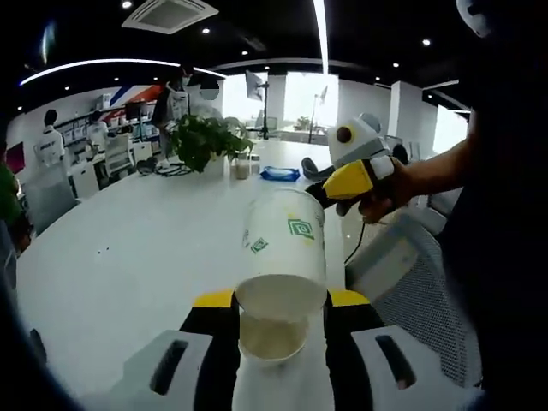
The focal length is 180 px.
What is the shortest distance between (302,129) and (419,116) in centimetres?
334.4

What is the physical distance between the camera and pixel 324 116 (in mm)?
4800

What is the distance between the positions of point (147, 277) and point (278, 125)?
219.74 inches

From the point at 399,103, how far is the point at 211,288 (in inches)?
207.81

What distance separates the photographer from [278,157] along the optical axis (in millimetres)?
1203

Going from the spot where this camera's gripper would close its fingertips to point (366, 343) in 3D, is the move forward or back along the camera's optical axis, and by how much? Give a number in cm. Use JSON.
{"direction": "back", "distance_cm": 7.7}

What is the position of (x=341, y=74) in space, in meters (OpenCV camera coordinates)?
(1.926, -4.014, 4.238)

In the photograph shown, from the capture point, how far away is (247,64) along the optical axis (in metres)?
4.22

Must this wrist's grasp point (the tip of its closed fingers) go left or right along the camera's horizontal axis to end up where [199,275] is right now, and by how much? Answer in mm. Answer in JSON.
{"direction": "left", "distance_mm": 157}

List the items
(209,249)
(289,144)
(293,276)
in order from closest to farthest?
(293,276)
(209,249)
(289,144)

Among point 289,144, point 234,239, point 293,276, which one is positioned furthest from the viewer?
point 289,144

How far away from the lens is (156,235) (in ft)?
1.37

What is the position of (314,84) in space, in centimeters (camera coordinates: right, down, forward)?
(109.6, -364.4, 451.6)

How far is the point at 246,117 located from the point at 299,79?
207.3 cm

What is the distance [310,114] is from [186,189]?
201.79 inches

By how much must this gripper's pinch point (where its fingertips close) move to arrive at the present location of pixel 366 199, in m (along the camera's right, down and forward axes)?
(0.119, -0.057, 0.094)

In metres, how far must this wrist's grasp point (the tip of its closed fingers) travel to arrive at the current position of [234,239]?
0.33

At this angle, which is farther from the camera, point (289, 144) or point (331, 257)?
point (289, 144)

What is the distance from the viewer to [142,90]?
12.058 feet

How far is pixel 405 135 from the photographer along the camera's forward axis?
12.061 ft

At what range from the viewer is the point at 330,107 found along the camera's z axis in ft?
15.33

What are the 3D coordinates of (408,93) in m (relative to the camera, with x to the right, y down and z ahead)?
(3.385, -2.906, 3.131)

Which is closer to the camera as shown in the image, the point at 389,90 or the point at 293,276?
the point at 293,276

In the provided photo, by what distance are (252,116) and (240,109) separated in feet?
1.78

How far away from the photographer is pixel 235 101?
5.05m

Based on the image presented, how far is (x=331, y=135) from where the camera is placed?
23.8 cm

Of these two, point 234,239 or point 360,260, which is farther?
point 234,239
